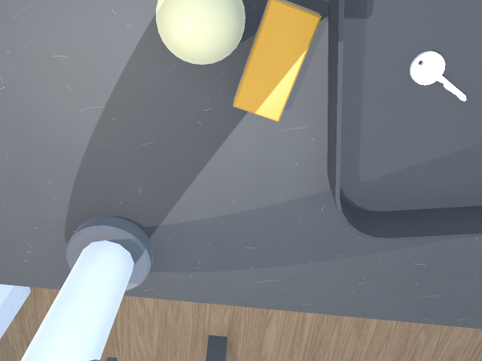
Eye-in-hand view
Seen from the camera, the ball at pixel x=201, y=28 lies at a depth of 29.2 cm.
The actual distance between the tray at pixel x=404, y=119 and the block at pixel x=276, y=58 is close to 13.5 cm.
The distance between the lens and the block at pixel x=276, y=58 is 34.1 cm.
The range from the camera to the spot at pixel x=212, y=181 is 42.6 cm.
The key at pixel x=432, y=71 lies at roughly 36.2 cm from the camera.
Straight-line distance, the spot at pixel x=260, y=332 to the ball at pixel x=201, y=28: 159.8 cm.
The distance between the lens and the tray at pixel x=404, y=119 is 38.6 cm.
